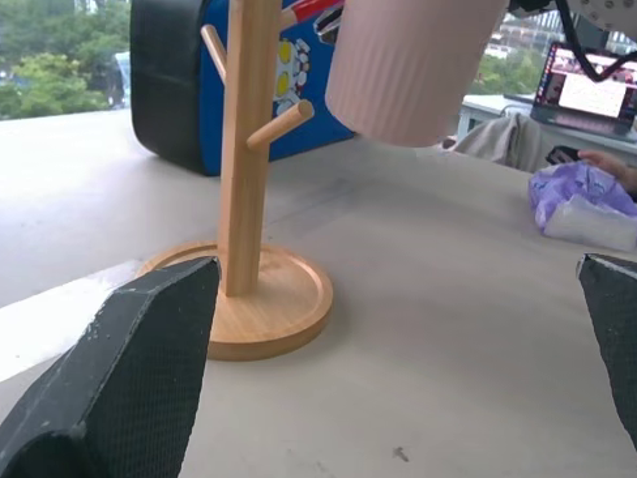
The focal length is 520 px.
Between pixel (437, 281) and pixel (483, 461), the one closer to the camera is pixel (483, 461).
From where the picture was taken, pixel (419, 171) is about 25.0 in away.
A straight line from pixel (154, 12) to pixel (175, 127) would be 3.8 in long.
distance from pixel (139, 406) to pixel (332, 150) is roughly 24.2 in
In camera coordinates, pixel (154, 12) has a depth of 17.2 in.
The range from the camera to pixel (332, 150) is 26.2 in.
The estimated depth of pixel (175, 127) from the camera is 18.6 in.
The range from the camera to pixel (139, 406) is 2.7 in.
